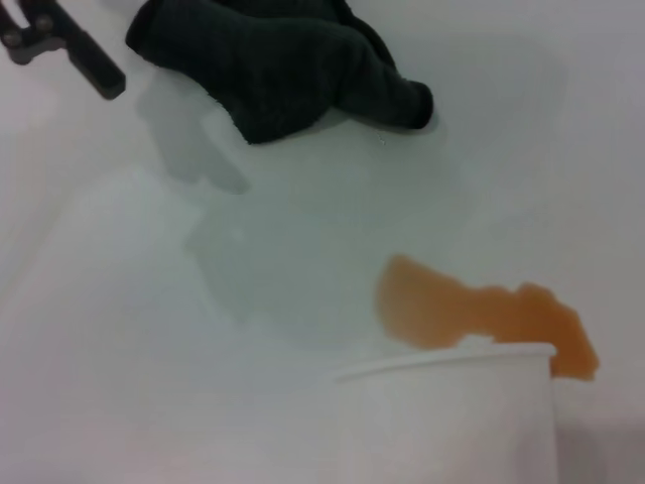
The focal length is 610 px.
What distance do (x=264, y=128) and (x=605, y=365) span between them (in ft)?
0.562

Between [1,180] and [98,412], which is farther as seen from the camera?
[1,180]

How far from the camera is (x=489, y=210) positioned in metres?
0.262

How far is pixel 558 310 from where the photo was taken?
0.245 meters

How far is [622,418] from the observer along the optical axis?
8.99 inches

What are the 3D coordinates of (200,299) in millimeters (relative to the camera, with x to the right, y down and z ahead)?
(-54, 24, 256)

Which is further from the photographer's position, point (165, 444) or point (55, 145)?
point (55, 145)

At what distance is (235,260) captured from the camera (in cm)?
26.2

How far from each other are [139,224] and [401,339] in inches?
4.94

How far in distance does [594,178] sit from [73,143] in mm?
237

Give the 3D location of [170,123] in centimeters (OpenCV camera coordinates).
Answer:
(-7.5, -5.7, 29.0)

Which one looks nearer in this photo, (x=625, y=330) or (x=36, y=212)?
(x=625, y=330)

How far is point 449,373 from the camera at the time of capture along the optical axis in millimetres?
234

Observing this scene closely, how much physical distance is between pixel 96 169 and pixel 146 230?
0.136 feet

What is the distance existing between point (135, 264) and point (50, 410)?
2.61 inches

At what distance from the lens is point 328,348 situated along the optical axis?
0.801 ft

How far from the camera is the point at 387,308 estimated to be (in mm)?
249

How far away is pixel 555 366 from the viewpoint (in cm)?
23.6

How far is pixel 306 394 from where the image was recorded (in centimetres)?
23.8

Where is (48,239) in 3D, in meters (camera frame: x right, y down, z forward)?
(-0.124, -0.002, 0.272)

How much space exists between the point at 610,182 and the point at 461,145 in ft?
0.212
